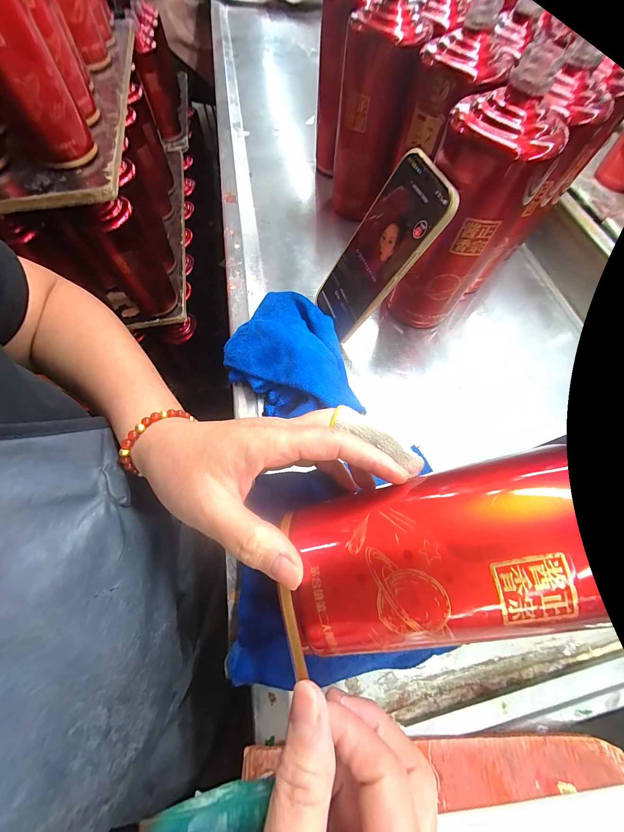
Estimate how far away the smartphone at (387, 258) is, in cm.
26.7
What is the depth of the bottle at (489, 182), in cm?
25.5
